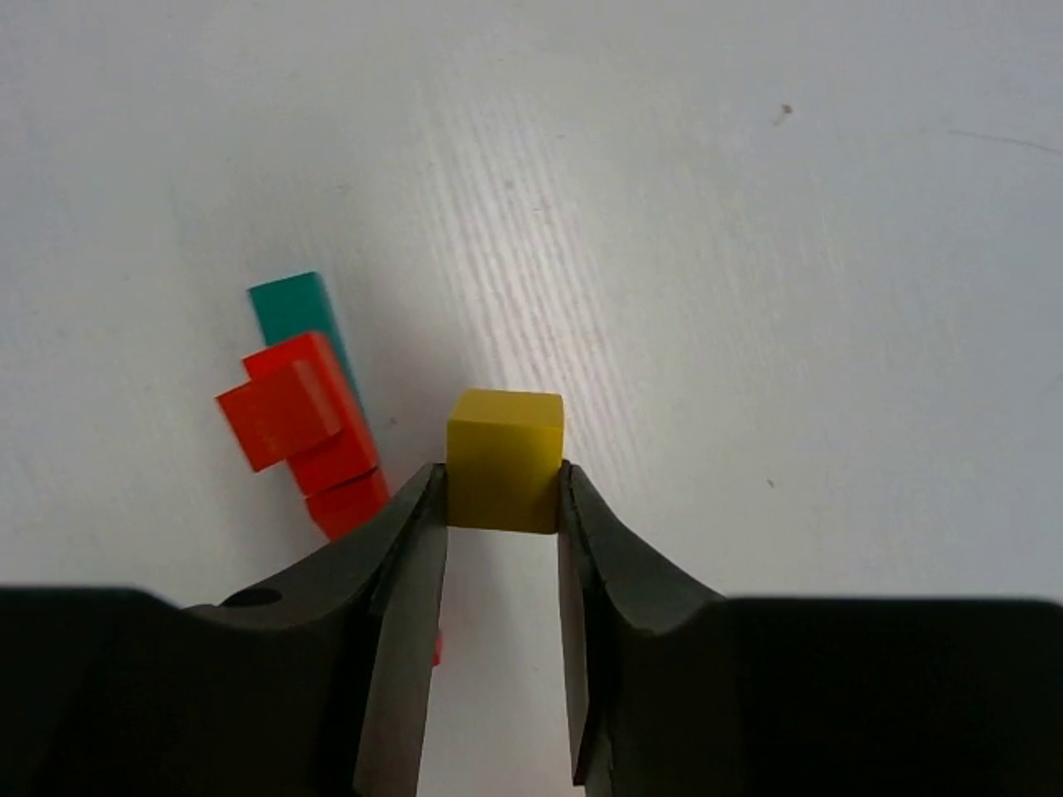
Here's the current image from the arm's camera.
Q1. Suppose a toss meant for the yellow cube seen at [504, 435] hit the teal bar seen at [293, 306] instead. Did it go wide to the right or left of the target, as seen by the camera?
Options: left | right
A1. left

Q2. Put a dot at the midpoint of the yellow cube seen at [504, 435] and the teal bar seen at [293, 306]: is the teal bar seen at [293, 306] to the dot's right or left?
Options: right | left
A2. left

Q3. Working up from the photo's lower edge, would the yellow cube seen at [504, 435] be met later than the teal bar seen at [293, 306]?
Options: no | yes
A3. no

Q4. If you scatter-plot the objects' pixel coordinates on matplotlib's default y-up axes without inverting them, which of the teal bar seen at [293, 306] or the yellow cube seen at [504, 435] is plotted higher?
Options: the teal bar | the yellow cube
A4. the yellow cube

